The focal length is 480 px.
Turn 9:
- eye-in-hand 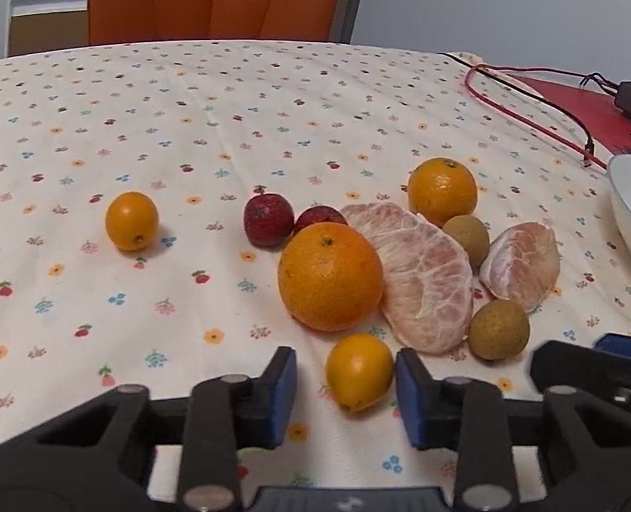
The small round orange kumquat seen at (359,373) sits 6.2 in from the camera.
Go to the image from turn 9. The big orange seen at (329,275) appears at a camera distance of 6.9 in.
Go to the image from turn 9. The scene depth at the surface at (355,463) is 5.9 in.
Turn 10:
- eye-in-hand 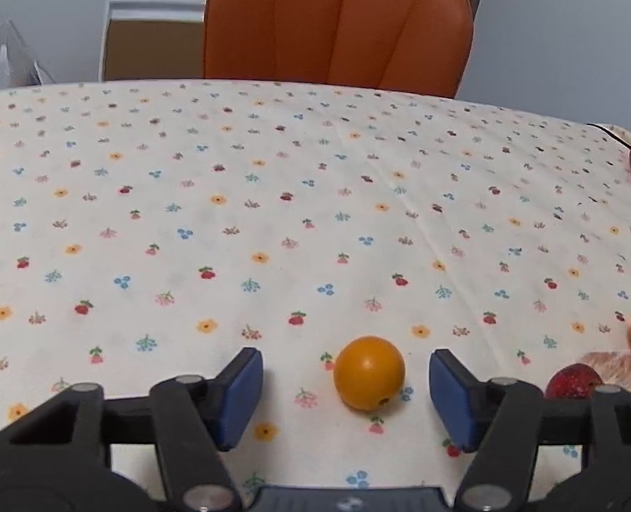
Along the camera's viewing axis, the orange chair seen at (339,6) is 32.2 in out.
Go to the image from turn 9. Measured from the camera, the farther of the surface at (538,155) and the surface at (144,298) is the surface at (538,155).
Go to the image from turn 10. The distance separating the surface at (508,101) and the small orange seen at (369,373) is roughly 63.9 in.
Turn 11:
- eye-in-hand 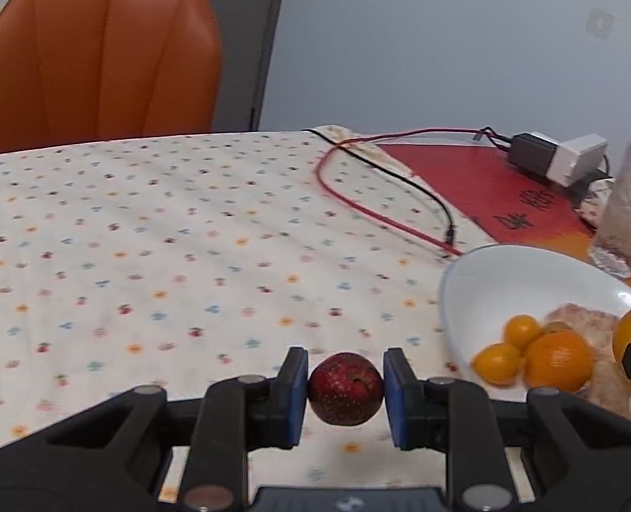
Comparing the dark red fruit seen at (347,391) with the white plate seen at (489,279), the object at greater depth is the white plate.
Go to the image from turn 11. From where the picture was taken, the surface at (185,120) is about 33.9 in away.
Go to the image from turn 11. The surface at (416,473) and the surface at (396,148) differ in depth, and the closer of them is the surface at (416,473).
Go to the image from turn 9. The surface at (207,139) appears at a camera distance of 11.5 in.
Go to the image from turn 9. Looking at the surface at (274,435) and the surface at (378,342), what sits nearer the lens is the surface at (274,435).
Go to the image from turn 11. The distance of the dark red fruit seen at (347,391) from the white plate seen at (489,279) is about 8.5 in.
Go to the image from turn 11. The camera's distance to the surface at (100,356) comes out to 9.3 in.
